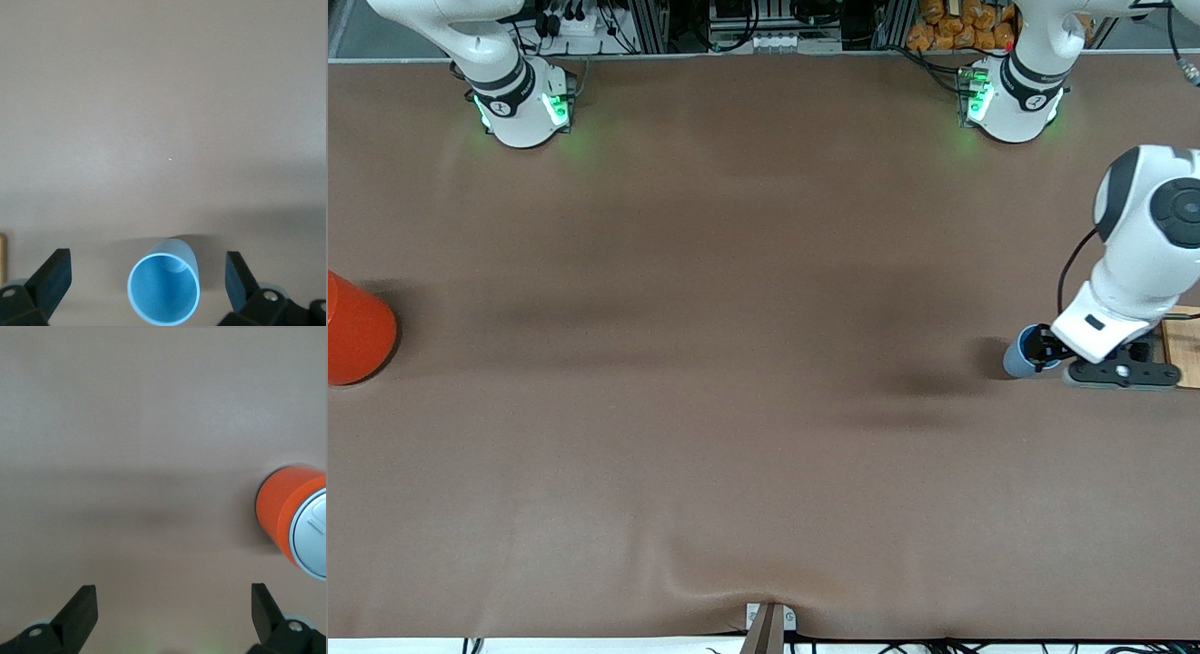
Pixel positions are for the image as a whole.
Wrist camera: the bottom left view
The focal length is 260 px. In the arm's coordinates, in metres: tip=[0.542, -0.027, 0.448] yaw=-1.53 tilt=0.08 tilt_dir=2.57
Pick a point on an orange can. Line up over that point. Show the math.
Orange can: at (312, 521)
Spot straight below the gripper: (194, 482)
Gap right in the picture ≈ 0.193 m
Gap up in the picture ≈ -0.036 m
Picture right, in the arm's axes = (cos(yaw), sin(yaw)) = (cos(-1.53), sin(-1.53)) = (0.041, -0.999)
Picture up, in the arm's axes = (-sin(yaw), cos(yaw)) = (0.999, 0.041)
Move = gap right * picture right + gap up * picture up = 0.193 * (0.041, -0.999) + (-0.036) * (0.999, 0.041) = (-0.028, -0.194) m
Target = tip + move = (0.542, -0.027) + (-0.028, -0.194) = (0.514, -0.221) m
Distance to move = sqrt((-0.028)^2 + (-0.194)^2) = 0.196 m
Lined up before moving (within 0.02 m)? 0.196 >= 0.02, so no
